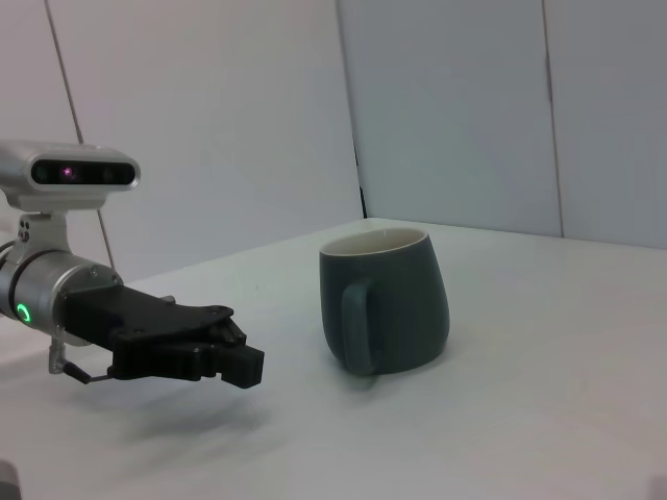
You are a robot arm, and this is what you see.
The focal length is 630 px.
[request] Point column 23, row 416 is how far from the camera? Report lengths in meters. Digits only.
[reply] 0.476
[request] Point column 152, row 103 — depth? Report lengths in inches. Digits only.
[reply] 33.2
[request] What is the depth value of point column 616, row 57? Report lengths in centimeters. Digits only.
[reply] 61.8
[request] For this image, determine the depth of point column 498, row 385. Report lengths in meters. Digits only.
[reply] 0.403
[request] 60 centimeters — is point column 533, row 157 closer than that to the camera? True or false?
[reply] false
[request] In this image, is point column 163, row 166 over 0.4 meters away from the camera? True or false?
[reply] true
